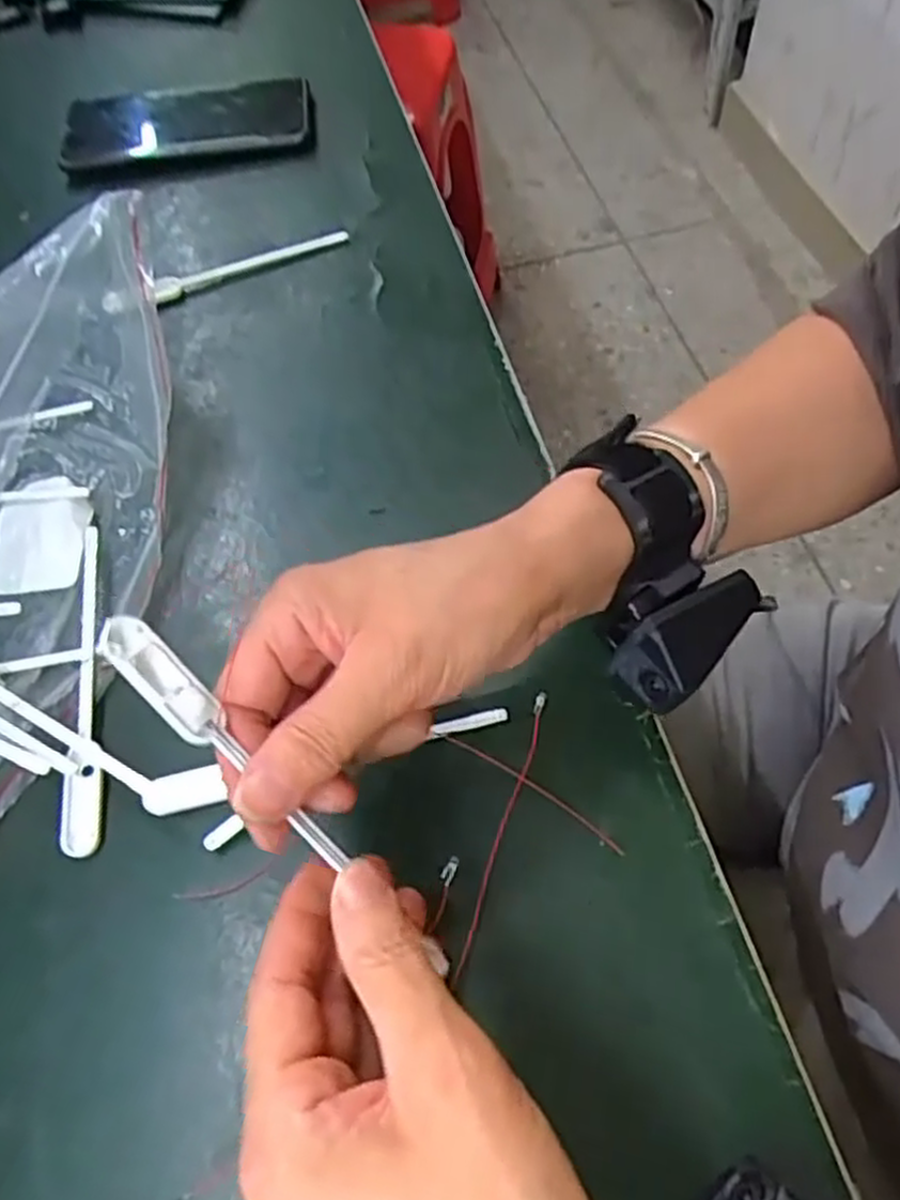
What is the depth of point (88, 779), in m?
0.343
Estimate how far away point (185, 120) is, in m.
0.550
